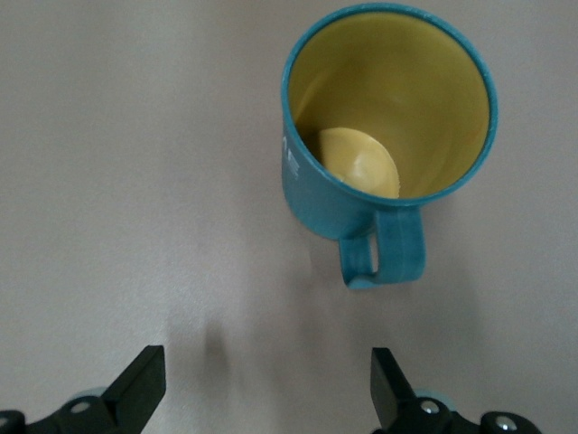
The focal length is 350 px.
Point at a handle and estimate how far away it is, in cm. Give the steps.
Pixel: (398, 225)
Opposite edges: (376, 212), (387, 283)
Apparent span = √((387 − 376)² + (283 − 212)²) = 72 px
True span ≈ 2.7 cm
Depth = focal length × true span / apparent span = 350 × 2.7 / 72 = 13.1 cm
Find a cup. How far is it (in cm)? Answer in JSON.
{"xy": [390, 99], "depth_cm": 17.5}
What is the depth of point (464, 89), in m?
0.139
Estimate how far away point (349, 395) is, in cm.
18.8
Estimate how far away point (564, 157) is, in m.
0.228
